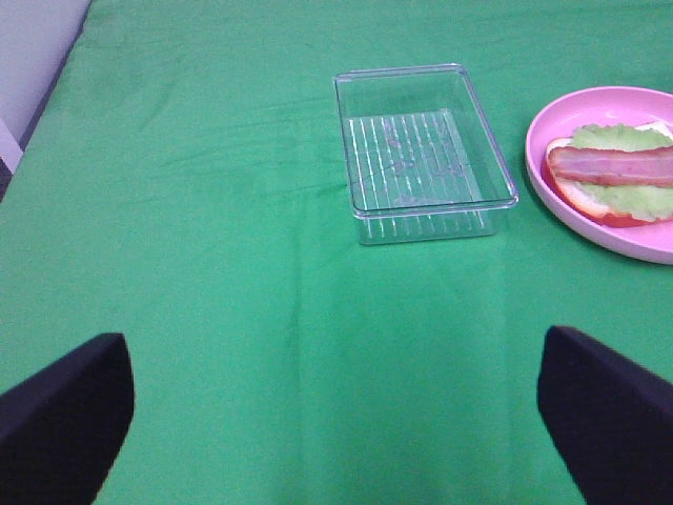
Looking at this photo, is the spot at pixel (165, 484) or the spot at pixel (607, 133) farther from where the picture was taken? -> The spot at pixel (607, 133).
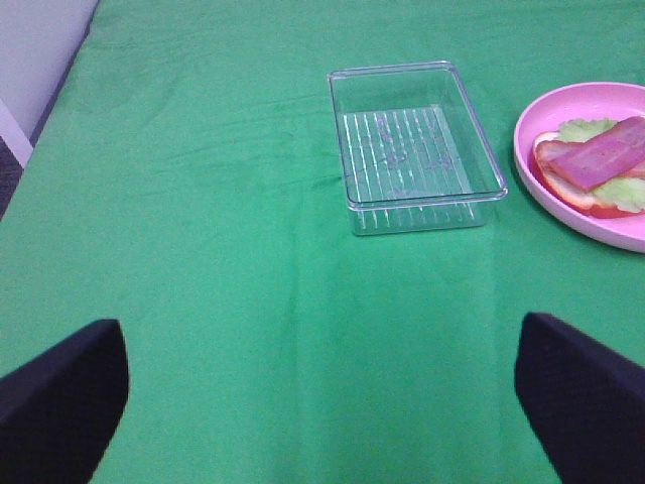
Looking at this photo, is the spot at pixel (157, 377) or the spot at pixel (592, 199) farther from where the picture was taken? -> The spot at pixel (592, 199).
